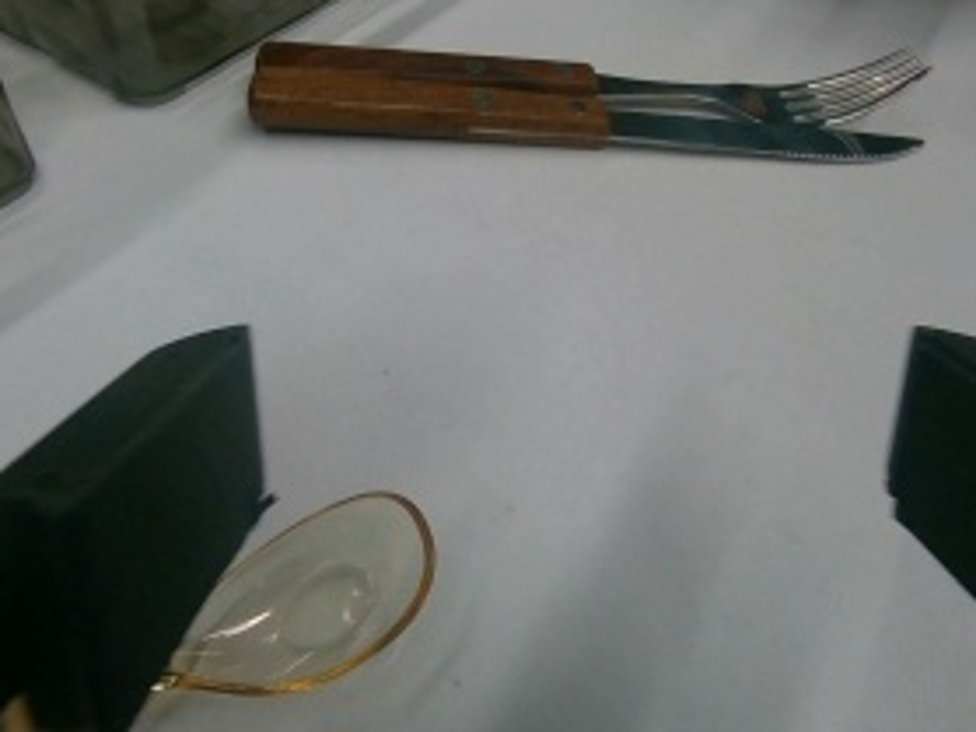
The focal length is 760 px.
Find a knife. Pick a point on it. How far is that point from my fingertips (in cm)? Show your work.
Where the fingertips would meet: at (572, 362), depth ≈ 11.4 cm
Knife: at (323, 99), depth ≈ 20.1 cm
Forward = object depth − fingertip depth = 20.1 − 11.4 = 8.7 cm
Right of the fingertips ≈ -5.8 cm
Down from the fingertips ≈ -6.3 cm
Total distance = √(forward² + right² + down²) = √(8.7² + (-5.8)² + (-6.3)²) = 12.2 cm
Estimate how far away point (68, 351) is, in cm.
15.6
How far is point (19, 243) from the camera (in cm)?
17.3
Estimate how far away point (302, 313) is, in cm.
17.1
